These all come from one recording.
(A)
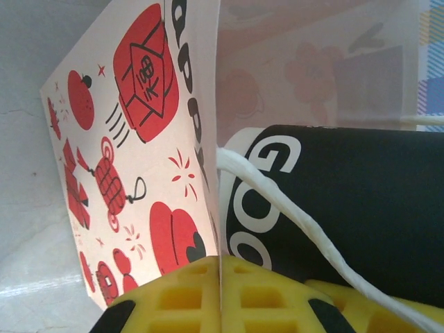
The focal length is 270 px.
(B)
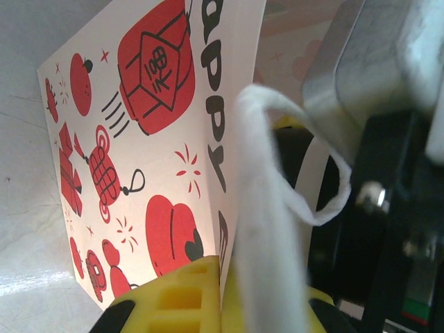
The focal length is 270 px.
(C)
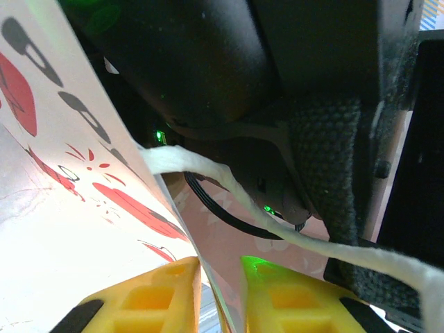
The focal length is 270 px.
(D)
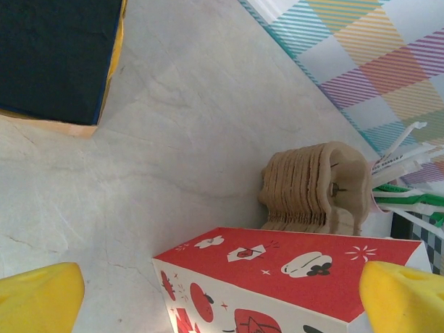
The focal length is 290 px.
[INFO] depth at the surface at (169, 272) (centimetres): 32
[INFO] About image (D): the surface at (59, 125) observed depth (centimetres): 28
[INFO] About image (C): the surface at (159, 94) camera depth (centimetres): 7
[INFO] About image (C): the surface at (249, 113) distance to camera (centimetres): 7
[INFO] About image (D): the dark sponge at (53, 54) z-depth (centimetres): 29
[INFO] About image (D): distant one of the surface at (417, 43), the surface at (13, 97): surface at (417, 43)
